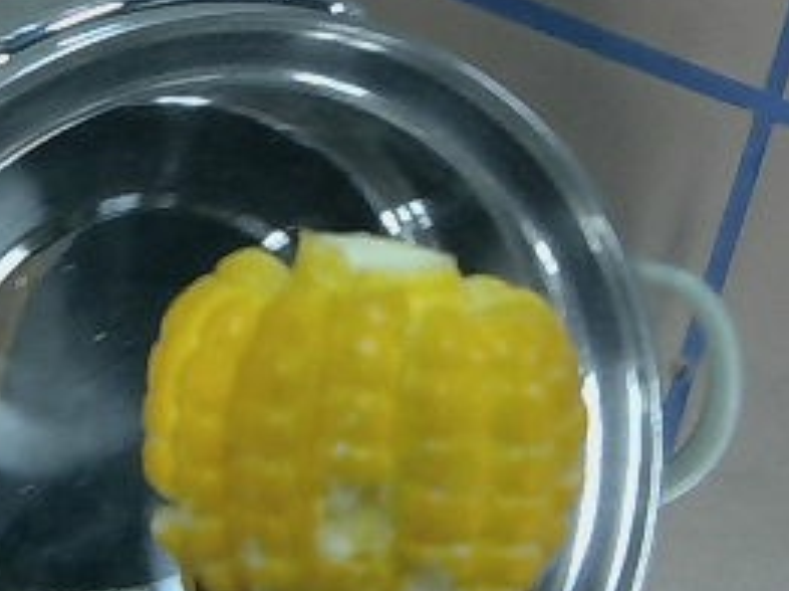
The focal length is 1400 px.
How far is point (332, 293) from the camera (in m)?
0.146
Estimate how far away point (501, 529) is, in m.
0.137
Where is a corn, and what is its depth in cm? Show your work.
Position in the image: (365, 411)
Edges: (173, 553), (555, 553)
Apparent span = 555 - 173 = 382 px
Actual span ≈ 3.9 cm
Depth = focal length × actual span / apparent span = 1400 × 3.9 / 382 = 14.3 cm
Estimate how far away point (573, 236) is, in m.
0.351
